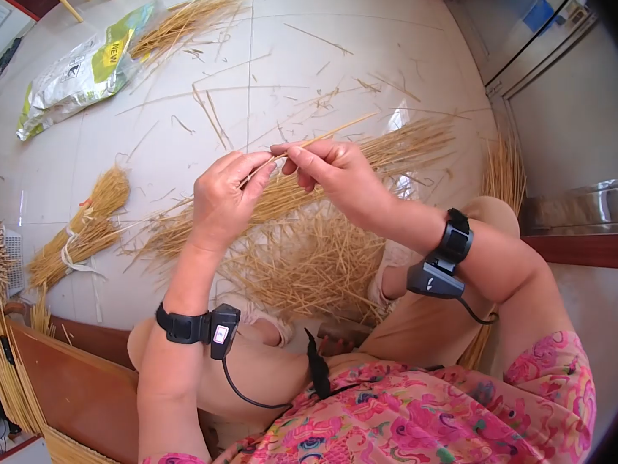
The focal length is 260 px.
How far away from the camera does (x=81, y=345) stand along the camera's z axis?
650 millimetres

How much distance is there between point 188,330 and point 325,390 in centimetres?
23.1

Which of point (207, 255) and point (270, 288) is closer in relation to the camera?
point (207, 255)

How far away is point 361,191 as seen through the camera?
0.839 ft

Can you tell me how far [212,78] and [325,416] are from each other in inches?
37.57

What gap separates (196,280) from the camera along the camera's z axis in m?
0.270

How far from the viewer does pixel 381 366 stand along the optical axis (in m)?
0.382

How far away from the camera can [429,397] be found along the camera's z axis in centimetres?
21.9

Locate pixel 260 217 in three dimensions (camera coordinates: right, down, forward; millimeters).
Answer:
(-133, -40, 706)

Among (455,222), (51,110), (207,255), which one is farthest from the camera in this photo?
(51,110)

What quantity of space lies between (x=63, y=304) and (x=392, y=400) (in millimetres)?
1247

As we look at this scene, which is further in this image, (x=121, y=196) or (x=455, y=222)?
(x=121, y=196)

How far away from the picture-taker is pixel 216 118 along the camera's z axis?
73.5 centimetres

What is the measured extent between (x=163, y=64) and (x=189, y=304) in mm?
968

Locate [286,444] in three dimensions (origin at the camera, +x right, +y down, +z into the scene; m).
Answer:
(-0.012, 0.229, 0.211)

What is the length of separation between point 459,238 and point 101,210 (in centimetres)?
96.4

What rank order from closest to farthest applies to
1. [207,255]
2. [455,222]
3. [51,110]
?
1. [455,222]
2. [207,255]
3. [51,110]

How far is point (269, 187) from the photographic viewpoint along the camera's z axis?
682 mm

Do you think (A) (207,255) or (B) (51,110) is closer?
(A) (207,255)

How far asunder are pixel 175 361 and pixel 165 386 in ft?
0.121

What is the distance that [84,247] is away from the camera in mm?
648

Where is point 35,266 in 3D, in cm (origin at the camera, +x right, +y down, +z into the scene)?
(-123.1, 17.0, 67.8)

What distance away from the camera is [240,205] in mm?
273
